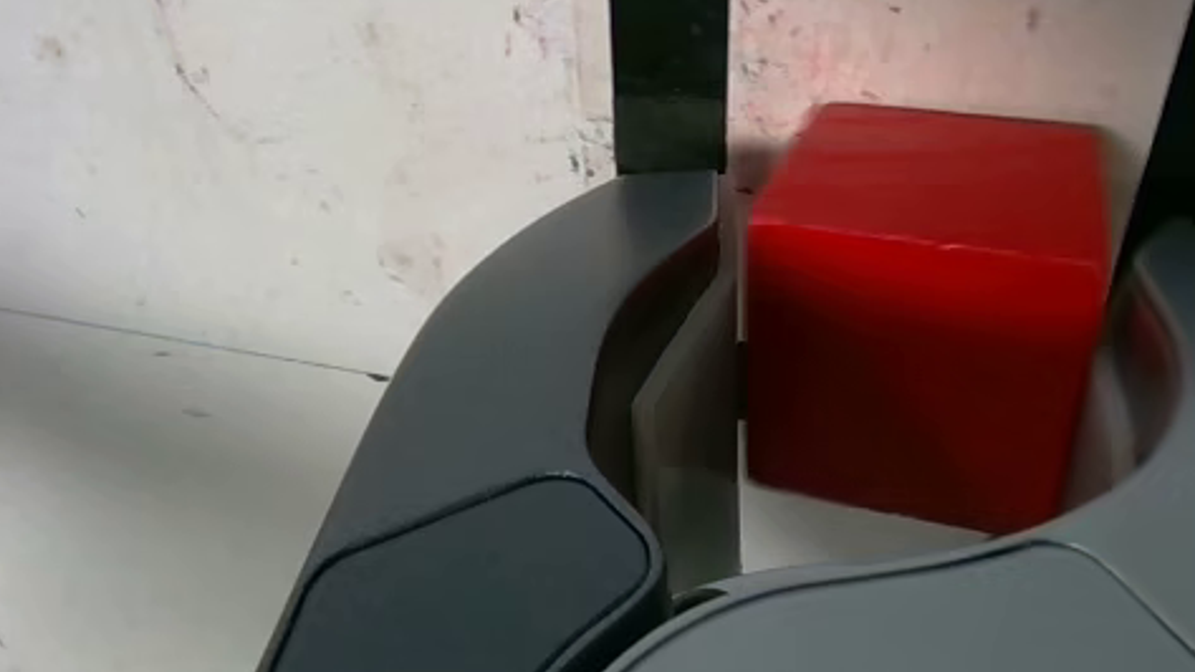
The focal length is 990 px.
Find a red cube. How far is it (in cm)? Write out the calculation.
Location: (928, 269)
Opposite edges: (746, 301), (1096, 334)
Apparent size = √((1096 - 746)² + (334 - 301)²) = 352 px
Physical size ≈ 3.8 cm
Depth = focal length · physical size / apparent size = 990 · 3.8 / 352 = 10.7 cm
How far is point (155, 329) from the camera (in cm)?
20.6
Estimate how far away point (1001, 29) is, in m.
0.13
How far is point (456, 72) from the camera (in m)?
0.16
